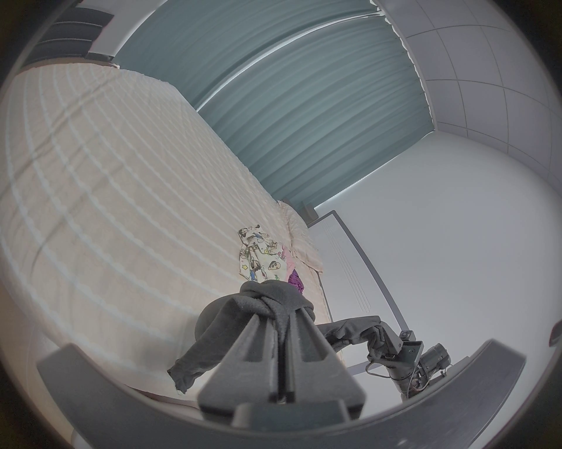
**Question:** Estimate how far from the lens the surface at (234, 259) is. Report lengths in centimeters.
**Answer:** From the viewpoint of this photo, the surface at (234, 259) is 52.8 centimeters away.

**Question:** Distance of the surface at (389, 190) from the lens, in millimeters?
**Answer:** From where the picture was taken, the surface at (389, 190) is about 1381 millimeters away.

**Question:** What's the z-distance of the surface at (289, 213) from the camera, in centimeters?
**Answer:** Seen from the camera, the surface at (289, 213) lies at a depth of 144.2 centimeters.

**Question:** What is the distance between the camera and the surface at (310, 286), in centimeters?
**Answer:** The surface at (310, 286) is at a depth of 101.9 centimeters.

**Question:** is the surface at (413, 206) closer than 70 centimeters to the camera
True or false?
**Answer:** false

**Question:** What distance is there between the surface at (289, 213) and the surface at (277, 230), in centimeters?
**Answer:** A string stretched from the surface at (289, 213) to the surface at (277, 230) would measure 42.0 centimeters.

